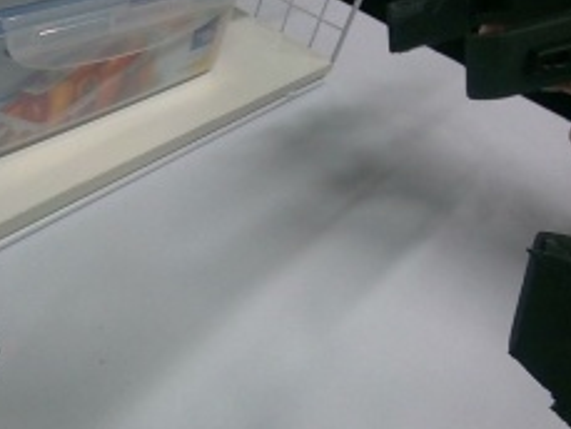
Input: distance from camera to the spot at pixel (355, 238), in cm?
Output: 28.8 cm
Input: distance from the spot at pixel (43, 1) to the spot at pixel (430, 352), in cm?
Output: 21.5 cm
Input: the camera and the spot at pixel (327, 110) less than 20 cm apart? Yes or no?
Output: no
Input: Say whether the spot at pixel (145, 290) is located less than 9 cm from the camera that shot this. Yes or no?
Output: no
